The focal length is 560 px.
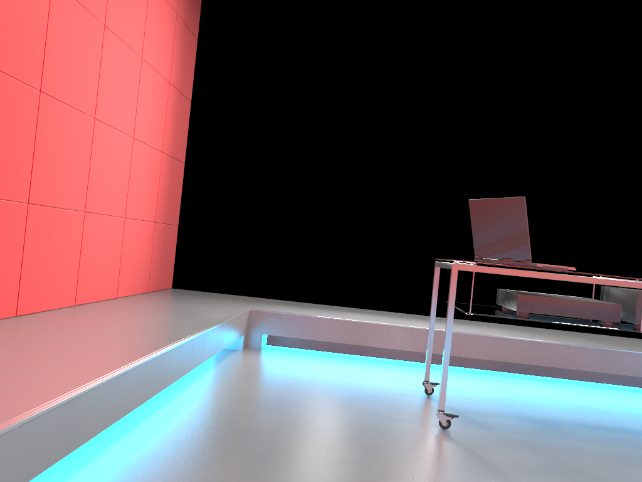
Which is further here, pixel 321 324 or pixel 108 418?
pixel 321 324

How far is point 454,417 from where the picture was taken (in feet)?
7.36

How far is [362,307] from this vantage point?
4313 millimetres

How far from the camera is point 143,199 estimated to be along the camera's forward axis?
3.70 m

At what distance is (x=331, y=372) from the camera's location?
311cm

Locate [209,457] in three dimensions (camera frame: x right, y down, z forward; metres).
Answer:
(-0.35, 0.67, 1.73)

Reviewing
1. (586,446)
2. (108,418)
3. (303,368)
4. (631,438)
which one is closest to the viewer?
(108,418)

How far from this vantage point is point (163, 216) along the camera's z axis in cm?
411

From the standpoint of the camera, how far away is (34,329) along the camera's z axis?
2.20m

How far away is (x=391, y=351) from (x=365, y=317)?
11.2 inches

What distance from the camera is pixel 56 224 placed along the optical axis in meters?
2.69

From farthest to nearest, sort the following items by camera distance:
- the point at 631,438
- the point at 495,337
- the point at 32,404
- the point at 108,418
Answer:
the point at 495,337, the point at 631,438, the point at 108,418, the point at 32,404

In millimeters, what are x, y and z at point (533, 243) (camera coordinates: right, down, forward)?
(1617, 21, 4224)

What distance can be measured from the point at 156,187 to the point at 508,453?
9.39ft

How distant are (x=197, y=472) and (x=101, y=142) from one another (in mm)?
2068

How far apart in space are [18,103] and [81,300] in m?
1.13

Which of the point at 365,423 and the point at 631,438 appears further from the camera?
the point at 631,438

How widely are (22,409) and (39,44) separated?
5.83ft

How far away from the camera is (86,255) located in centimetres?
302

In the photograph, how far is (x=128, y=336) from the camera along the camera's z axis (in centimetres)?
225

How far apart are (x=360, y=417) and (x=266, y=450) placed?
23.6 inches

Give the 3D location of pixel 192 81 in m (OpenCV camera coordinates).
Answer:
(-1.02, -1.27, 4.44)

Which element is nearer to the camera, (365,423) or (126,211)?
(365,423)
